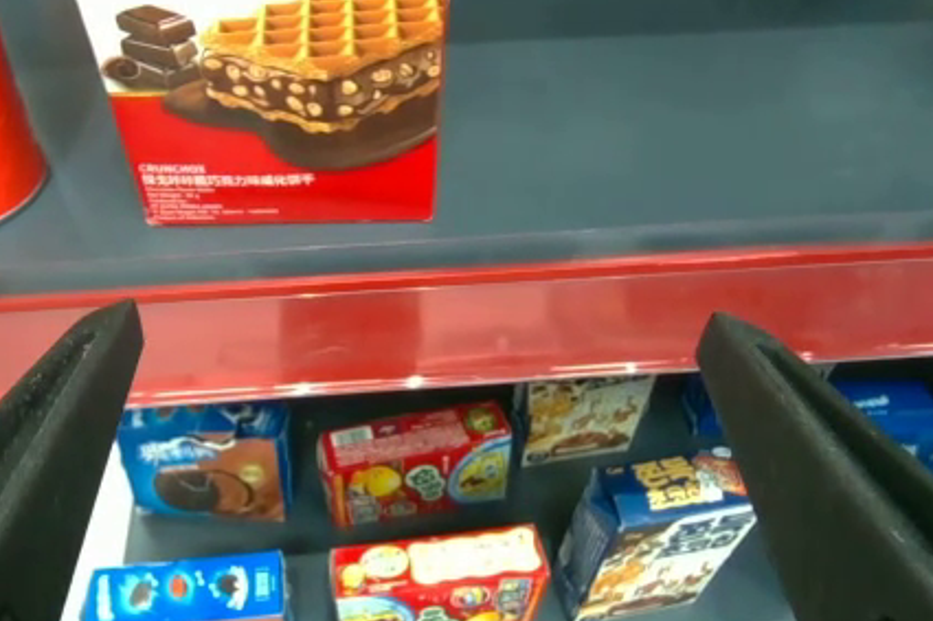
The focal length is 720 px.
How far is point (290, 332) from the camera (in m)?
0.222
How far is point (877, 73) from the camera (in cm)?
27.9
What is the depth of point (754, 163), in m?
0.244
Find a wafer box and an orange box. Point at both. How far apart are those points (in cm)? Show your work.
Wafer box: at (271, 66), depth ≈ 18.7 cm
Orange box: at (422, 586), depth ≈ 46.3 cm
Gap in the image plane ≈ 22.7 cm
Depth gap = 46.3 - 18.7 = 27.6 cm
Total distance = √(gap in the image plane² + depth gap²) = √(22.7² + 27.6²) = 35.7 cm
